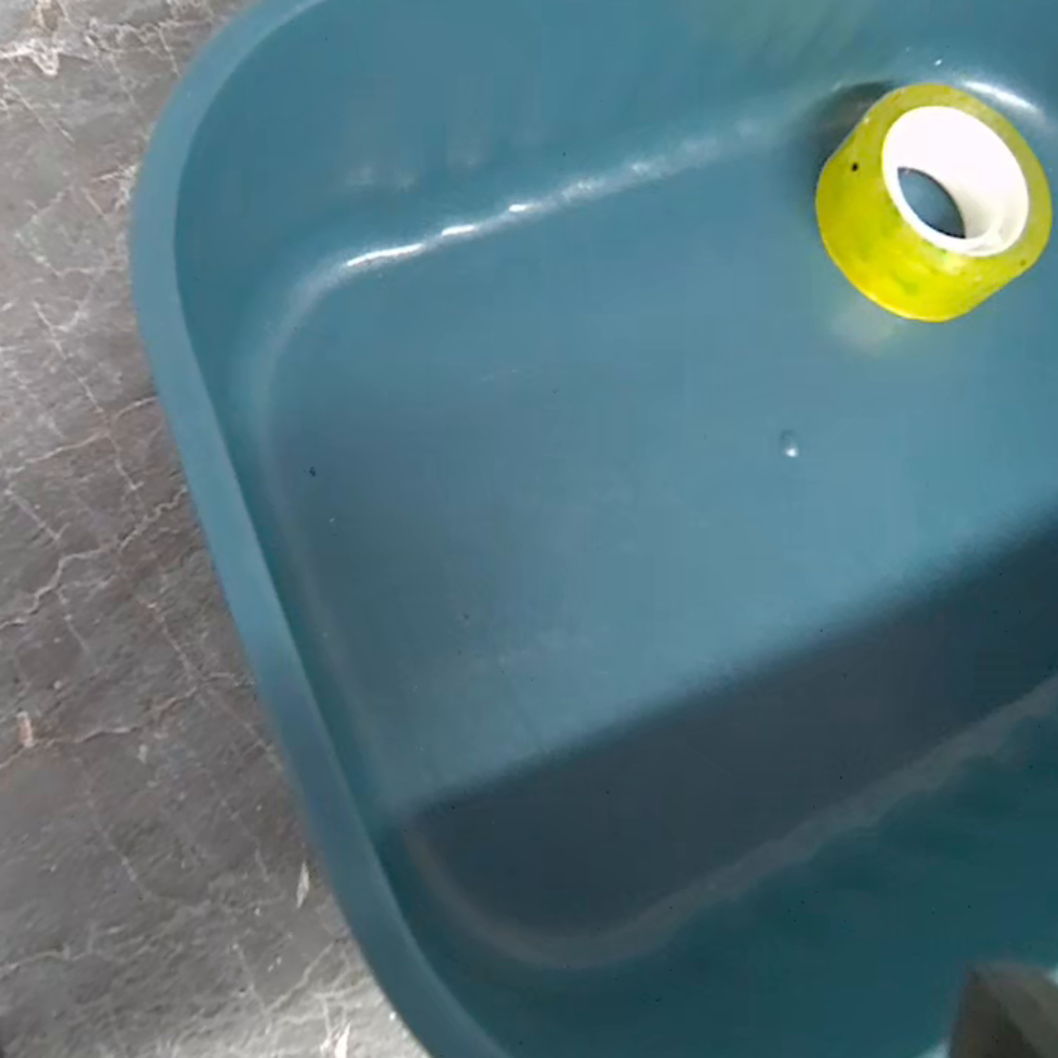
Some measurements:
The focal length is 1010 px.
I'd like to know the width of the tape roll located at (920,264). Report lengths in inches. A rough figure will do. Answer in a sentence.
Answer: The tape roll located at (920,264) is approximately 2 inches in width.
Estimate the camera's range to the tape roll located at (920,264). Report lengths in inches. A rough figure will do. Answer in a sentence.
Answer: The z-distance from the camera to the tape roll located at (920,264) is 9 inches.
